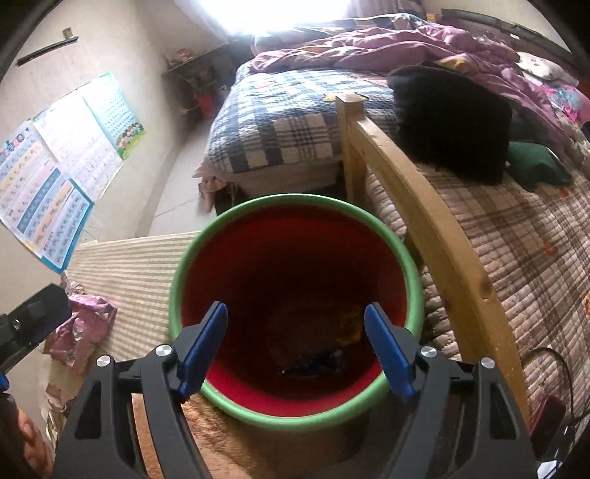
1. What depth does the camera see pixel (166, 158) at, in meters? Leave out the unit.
1.44
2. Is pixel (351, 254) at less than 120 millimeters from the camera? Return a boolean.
false
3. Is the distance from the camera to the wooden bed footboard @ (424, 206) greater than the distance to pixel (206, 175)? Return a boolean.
false
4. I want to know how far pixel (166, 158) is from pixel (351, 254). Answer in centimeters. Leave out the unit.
172
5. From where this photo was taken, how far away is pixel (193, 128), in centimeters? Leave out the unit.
194
